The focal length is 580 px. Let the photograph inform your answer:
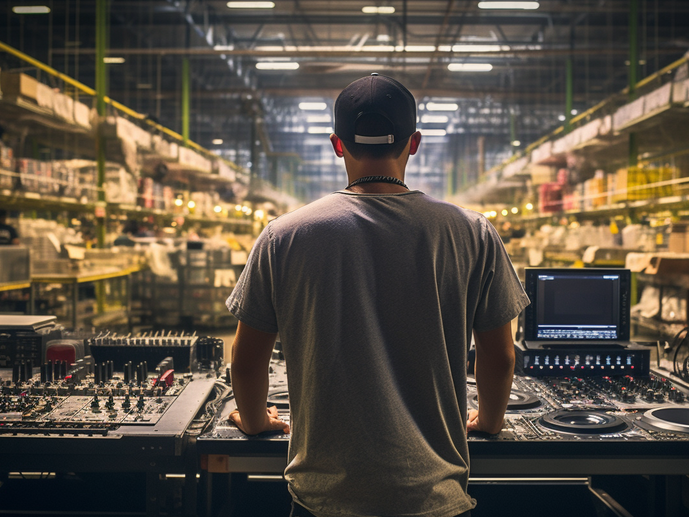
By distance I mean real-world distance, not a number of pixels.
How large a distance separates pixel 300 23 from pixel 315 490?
13.8m

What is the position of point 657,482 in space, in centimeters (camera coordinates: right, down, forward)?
(135, 97, 244)

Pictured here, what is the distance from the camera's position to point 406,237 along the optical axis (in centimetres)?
115

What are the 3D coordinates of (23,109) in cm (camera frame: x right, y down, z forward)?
(-395, -184, 740)

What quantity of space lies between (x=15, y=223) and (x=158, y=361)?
6696 mm

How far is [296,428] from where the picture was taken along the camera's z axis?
1.24 metres

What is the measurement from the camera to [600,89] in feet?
58.3

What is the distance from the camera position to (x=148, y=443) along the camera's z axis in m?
1.85

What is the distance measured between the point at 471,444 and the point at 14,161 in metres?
7.11

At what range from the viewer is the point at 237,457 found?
183 centimetres

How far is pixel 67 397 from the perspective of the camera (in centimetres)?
227

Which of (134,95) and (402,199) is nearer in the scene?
(402,199)

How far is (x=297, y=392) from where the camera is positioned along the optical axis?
4.06 ft

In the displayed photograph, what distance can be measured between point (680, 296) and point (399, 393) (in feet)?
21.1

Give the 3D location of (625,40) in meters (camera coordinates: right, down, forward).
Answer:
(6.94, -5.37, 14.01)

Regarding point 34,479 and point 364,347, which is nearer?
point 364,347

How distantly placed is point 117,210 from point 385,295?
998cm

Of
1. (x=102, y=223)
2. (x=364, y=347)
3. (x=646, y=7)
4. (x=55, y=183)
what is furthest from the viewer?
(x=646, y=7)

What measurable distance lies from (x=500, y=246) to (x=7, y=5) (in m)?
13.3

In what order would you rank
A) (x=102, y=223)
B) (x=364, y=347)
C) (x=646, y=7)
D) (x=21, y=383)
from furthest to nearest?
(x=646, y=7)
(x=102, y=223)
(x=21, y=383)
(x=364, y=347)

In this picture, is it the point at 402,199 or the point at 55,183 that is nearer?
the point at 402,199

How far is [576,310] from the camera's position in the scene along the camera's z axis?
8.57ft

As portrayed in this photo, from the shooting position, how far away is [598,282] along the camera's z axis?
261cm
